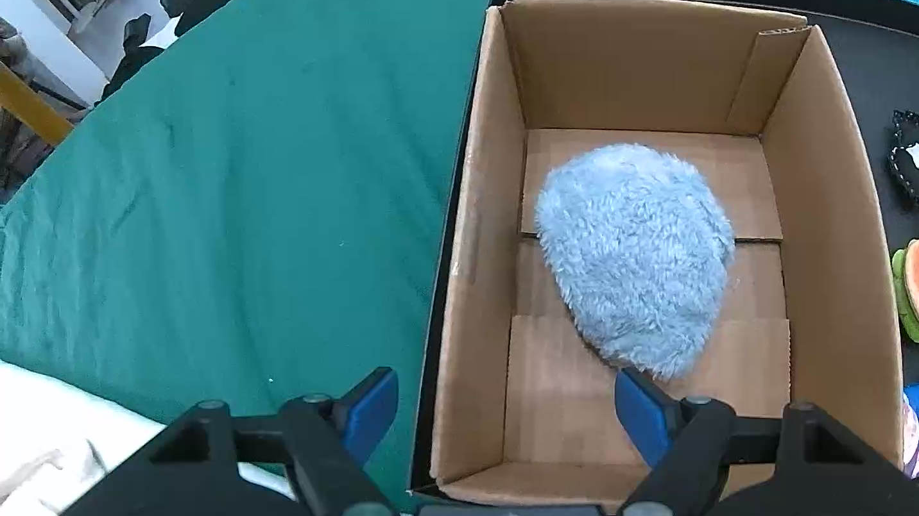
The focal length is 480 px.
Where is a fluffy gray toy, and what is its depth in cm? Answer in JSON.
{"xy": [636, 235], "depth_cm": 16.0}
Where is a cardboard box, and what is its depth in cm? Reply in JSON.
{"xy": [736, 90], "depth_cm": 20.8}
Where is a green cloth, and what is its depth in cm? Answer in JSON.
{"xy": [233, 232], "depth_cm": 30.3}
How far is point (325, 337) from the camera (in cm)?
25.9
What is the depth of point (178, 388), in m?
0.266
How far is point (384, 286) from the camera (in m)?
0.264
